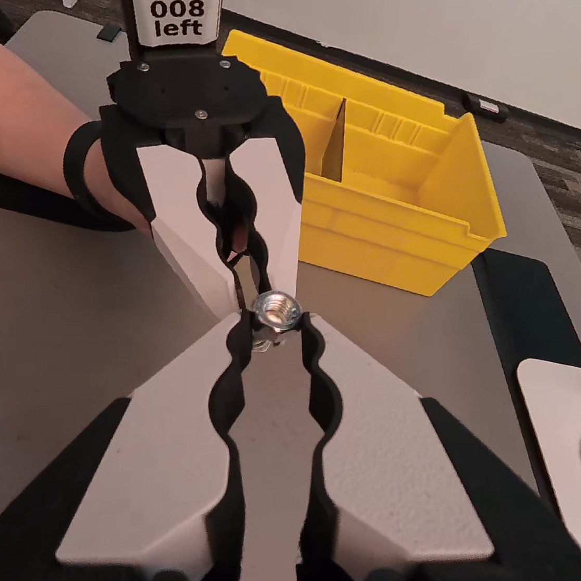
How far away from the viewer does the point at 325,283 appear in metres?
0.424

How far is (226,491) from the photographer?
0.225 ft

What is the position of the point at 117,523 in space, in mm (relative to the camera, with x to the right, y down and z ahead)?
(-28, 38, 63)

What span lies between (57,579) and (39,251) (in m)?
0.357

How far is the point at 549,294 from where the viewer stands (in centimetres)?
51.7

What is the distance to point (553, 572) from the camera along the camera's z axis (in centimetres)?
5.6

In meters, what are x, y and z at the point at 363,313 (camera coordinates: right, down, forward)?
(0.071, 0.028, 0.411)

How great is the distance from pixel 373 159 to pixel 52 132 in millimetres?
359

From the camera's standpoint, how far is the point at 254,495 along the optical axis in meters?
0.270

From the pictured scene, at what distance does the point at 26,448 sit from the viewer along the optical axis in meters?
0.252

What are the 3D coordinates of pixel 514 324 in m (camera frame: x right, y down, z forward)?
(0.244, 0.043, 0.463)

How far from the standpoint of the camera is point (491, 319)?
0.458 metres

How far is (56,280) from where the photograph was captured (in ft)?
1.120

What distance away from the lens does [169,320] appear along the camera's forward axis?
1.134 ft
